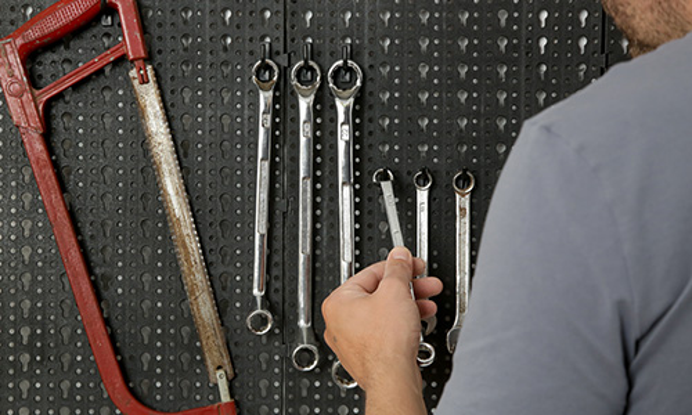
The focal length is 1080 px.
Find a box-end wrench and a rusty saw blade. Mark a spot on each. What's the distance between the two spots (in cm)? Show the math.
Box-end wrench: at (343, 103), depth ≈ 99.9 cm
Rusty saw blade: at (183, 233), depth ≈ 100.7 cm
Difference across the image ≈ 19.3 cm
Depth difference = 100.7 - 99.9 = 0.8 cm
Total distance = √(difference across the image² + depth difference²) = √(19.3² + 0.8²) = 19.3 cm
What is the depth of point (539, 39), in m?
1.005
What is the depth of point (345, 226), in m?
0.995
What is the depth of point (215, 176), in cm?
101.7
